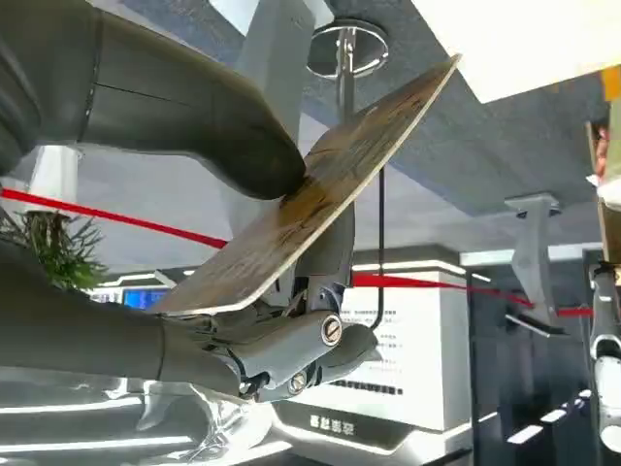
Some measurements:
point [329, 116] → point [436, 249] length (cm): 350
point [540, 308] → point [142, 193] length (cm): 318
point [507, 388] → point [579, 216] length (cm): 258
point [344, 418] depth (from camera) (cm): 512
point [436, 249] camera depth (cm): 525
